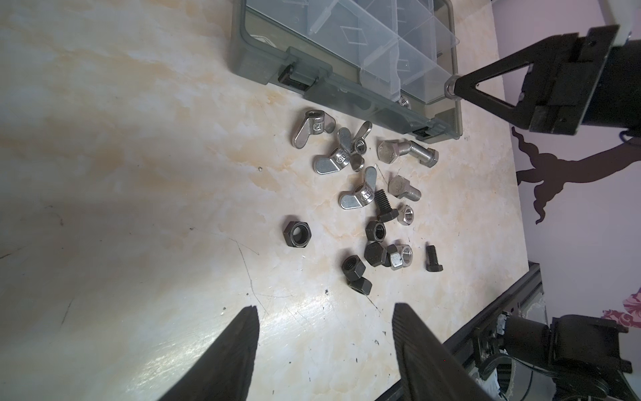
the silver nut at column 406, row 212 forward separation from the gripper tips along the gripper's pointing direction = 183 millimeters
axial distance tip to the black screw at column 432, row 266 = 163 millimeters
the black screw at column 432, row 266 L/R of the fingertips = right
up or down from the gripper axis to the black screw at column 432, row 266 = down
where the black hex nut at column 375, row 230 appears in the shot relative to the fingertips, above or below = above
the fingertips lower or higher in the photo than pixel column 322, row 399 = higher
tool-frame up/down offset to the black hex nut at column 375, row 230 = down by 53 millimeters
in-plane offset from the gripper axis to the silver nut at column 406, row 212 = right by 108 millimeters / down by 61 millimeters
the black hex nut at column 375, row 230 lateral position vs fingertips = right by 58 millimeters
